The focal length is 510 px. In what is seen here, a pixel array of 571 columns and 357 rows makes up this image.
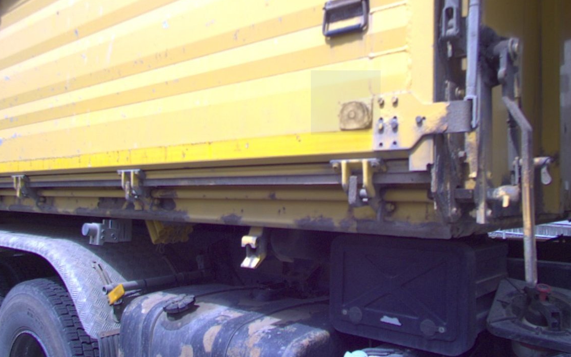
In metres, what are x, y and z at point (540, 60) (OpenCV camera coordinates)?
(0.61, -0.28, 1.23)

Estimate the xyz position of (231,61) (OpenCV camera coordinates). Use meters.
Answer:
(-0.20, -0.41, 1.84)

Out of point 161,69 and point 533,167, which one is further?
point 161,69

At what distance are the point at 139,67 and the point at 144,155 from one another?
0.32 meters

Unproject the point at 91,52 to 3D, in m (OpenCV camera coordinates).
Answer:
(-0.64, -0.40, 1.67)

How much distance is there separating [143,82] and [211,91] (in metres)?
0.27

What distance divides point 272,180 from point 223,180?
169 millimetres

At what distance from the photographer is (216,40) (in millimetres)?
1838

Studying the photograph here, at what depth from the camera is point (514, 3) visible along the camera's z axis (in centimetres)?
130

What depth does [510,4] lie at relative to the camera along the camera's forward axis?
1.30m

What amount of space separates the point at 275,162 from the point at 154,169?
16.2 inches

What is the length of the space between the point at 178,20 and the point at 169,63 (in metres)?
0.44

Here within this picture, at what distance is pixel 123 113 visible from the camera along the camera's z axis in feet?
6.59

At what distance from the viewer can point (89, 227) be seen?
112 inches

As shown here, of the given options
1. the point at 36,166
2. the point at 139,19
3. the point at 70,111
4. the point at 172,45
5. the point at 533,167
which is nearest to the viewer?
the point at 533,167

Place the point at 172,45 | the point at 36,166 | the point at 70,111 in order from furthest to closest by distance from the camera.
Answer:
the point at 36,166
the point at 172,45
the point at 70,111

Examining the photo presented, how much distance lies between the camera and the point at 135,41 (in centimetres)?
157

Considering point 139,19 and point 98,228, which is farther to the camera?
point 98,228

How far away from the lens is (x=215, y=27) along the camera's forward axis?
4.94 ft

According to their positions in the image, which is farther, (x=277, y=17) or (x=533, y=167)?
(x=277, y=17)

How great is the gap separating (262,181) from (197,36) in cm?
70

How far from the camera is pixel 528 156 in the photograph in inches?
48.5

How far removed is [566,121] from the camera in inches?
47.8
